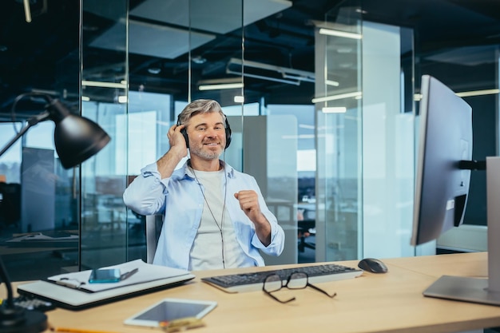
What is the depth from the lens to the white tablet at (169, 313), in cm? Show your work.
Opposite edges: (123, 322), (217, 304)
Physical size across the line of sight ~ 22.2 cm
Size in pixels = sqrt((217 - 123)**2 + (322 - 304)**2) = 96 px
Focal length ~ 450 px
Depth = focal length * physical size / size in pixels = 450 * 22.2 / 96 = 104.1 cm
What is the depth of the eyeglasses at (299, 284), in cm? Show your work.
Opposite edges: (262, 287), (336, 295)
Physical size across the line of sight ~ 22.0 cm
Size in pixels = sqrt((336 - 262)**2 + (295 - 287)**2) = 74 px
Depth = focal length * physical size / size in pixels = 450 * 22.0 / 74 = 133.8 cm
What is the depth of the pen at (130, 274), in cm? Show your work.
Opposite edges: (119, 279), (138, 269)
Physical size across the line of sight ~ 6.2 cm
Size in pixels = sqrt((138 - 119)**2 + (279 - 269)**2) = 21 px
Depth = focal length * physical size / size in pixels = 450 * 6.2 / 21 = 132.9 cm
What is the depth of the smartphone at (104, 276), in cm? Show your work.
Opposite edges: (89, 276), (121, 275)
Physical size across the line of sight ~ 8.9 cm
Size in pixels = sqrt((121 - 89)**2 + (276 - 275)**2) = 32 px
Depth = focal length * physical size / size in pixels = 450 * 8.9 / 32 = 125.2 cm
